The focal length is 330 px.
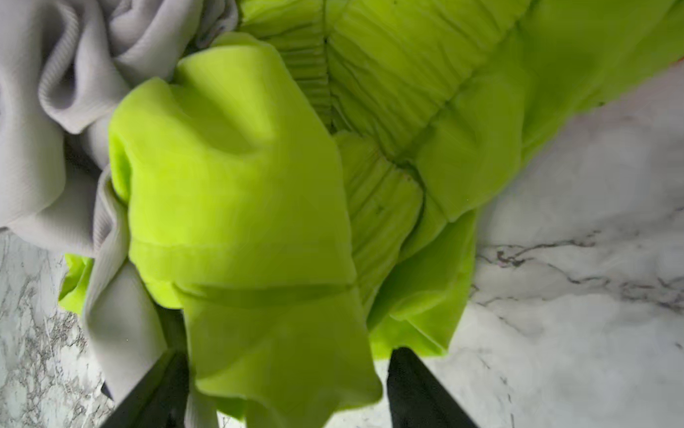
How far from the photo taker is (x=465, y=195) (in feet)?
0.360

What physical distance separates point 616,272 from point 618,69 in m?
0.067

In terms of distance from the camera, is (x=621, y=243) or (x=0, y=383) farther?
(x=0, y=383)

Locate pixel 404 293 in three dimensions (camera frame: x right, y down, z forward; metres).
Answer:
(0.020, 0.025, 0.122)

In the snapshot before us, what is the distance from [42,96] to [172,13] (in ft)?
0.164

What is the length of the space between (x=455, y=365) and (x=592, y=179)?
0.086 metres

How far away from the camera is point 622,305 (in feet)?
0.430

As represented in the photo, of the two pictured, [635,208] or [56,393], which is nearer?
[635,208]

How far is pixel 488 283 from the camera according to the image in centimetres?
15.0

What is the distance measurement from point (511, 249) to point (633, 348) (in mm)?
42

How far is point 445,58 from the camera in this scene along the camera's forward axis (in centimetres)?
10.0

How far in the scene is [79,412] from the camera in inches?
14.00

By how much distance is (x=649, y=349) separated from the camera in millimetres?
129

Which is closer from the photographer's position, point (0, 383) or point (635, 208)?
point (635, 208)

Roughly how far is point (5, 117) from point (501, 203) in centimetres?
18.3

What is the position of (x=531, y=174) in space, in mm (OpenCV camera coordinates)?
(72, -15, 143)

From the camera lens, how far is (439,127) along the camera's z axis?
107 millimetres

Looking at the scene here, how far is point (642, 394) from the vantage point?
13.0cm

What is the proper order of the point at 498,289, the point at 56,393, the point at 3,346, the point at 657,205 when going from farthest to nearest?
1. the point at 3,346
2. the point at 56,393
3. the point at 498,289
4. the point at 657,205

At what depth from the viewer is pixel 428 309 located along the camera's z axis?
0.431 ft

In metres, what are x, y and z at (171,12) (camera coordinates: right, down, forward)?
(-0.054, -0.060, 0.093)

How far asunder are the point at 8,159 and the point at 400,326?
0.149 m

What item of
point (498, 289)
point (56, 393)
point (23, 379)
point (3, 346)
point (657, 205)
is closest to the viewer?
point (657, 205)
